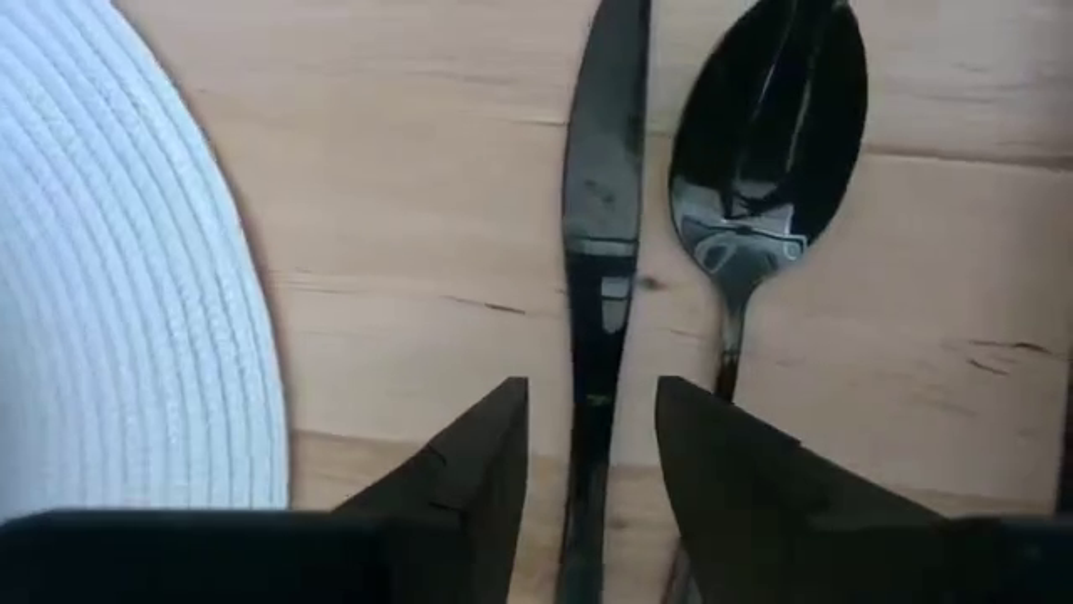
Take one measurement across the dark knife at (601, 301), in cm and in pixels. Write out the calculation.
True size ≈ 1.7 cm
Edges: (566, 300), (630, 303)
Size in pixels = sqrt((630 - 566)^2 + (303 - 300)^2) = 64 px
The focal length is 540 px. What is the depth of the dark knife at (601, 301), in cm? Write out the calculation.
Distance from the camera = focal length * true size / size in pixels = 540 * 1.7 / 64 = 14.3 cm
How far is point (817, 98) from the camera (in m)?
0.130
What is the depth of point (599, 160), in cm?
14.1
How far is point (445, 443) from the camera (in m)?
0.073
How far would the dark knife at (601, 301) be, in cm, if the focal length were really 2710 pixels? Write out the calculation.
Distance from the camera = focal length * true size / size in pixels = 2710 * 1.7 / 64 = 72.0 cm
